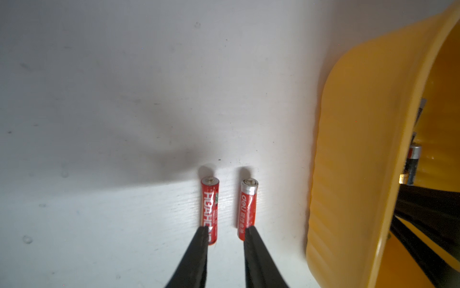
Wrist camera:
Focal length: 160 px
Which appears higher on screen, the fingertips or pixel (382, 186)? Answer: pixel (382, 186)
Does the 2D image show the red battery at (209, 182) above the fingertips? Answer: yes
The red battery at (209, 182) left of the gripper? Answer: yes
